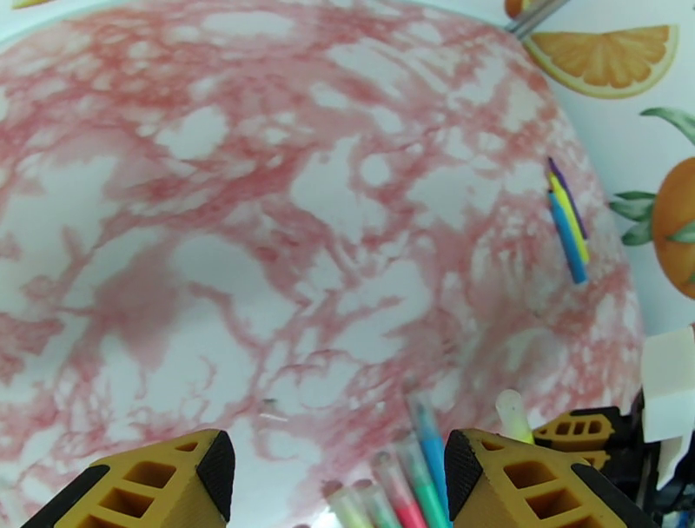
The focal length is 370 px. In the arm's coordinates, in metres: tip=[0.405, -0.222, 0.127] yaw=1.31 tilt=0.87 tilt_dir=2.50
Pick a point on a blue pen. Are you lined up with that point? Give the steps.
Blue pen: pixel (570, 248)
Spot straight below the gripper: (256, 413)
Offset right in the image ≈ 0.346 m
Offset up in the image ≈ 0.155 m
Image right, in the arm's axes = (cos(yaw), sin(yaw)) = (cos(1.31), sin(1.31)) = (0.258, 0.966)
Image up, in the arm's axes = (-sin(yaw), cos(yaw)) = (-0.966, 0.258)
Move = offset right · image right + offset up · image up = 0.346 · (0.258, 0.966) + 0.155 · (-0.966, 0.258) = (-0.060, 0.374) m
New position = tip + move = (0.405, -0.222) + (-0.060, 0.374) = (0.345, 0.152) m
Length of the move = √((-0.060)² + 0.374²) = 0.379 m
Lined up (within 0.02 m)? 0.379 ≥ 0.02, so no
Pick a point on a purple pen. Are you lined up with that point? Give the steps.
Purple pen: pixel (553, 168)
Spot straight below the gripper: (256, 413)
Offset right in the image ≈ 0.347 m
Offset up in the image ≈ 0.266 m
Image right, in the arm's axes = (cos(yaw), sin(yaw)) = (cos(1.31), sin(1.31)) = (0.258, 0.966)
Image up, in the arm's axes = (-sin(yaw), cos(yaw)) = (-0.966, 0.258)
Move = offset right · image right + offset up · image up = 0.347 · (0.258, 0.966) + 0.266 · (-0.966, 0.258) = (-0.167, 0.404) m
New position = tip + move = (0.405, -0.222) + (-0.167, 0.404) = (0.238, 0.182) m
Length of the move = √((-0.167)² + 0.404²) = 0.437 m
Lined up (within 0.02 m)? 0.437 ≥ 0.02, so no
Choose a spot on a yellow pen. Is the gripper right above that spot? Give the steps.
Yellow pen: pixel (559, 189)
Spot straight below the gripper: (256, 413)
Offset right in the image ≈ 0.343 m
Offset up in the image ≈ 0.231 m
Image right, in the arm's axes = (cos(yaw), sin(yaw)) = (cos(1.31), sin(1.31)) = (0.258, 0.966)
Image up, in the arm's axes = (-sin(yaw), cos(yaw)) = (-0.966, 0.258)
Move = offset right · image right + offset up · image up = 0.343 · (0.258, 0.966) + 0.231 · (-0.966, 0.258) = (-0.135, 0.391) m
New position = tip + move = (0.405, -0.222) + (-0.135, 0.391) = (0.270, 0.169) m
Length of the move = √((-0.135)² + 0.391²) = 0.414 m
Lined up (within 0.02 m)? 0.414 ≥ 0.02, so no
